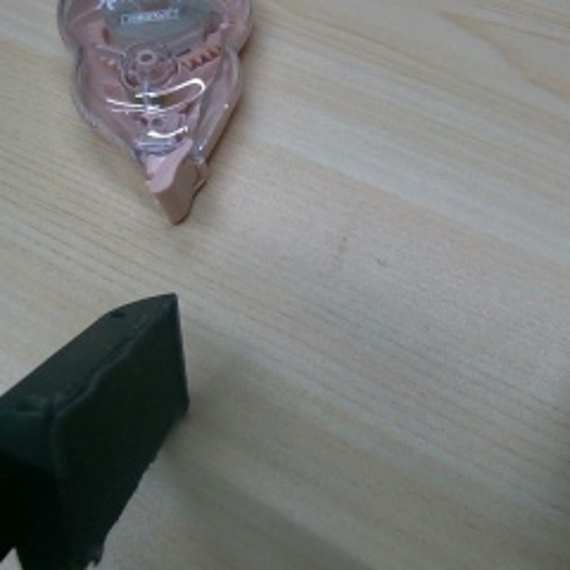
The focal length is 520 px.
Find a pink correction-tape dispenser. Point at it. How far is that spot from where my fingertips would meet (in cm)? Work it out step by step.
Where the fingertips would meet: pixel (403, 314), depth ≈ 11.2 cm
Pink correction-tape dispenser: pixel (155, 46), depth ≈ 13.2 cm
Forward = object depth - fingertip depth = 13.2 - 11.2 = 2.0 cm
Right of the fingertips ≈ -6.2 cm
Down from the fingertips ≈ -6.8 cm
Total distance = √(forward² + right² + down²) = √(2.0² + (-6.2)² + (-6.8)²) = 9.4 cm
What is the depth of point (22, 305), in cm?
10.9
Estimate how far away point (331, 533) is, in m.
0.088
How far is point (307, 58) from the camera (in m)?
0.145
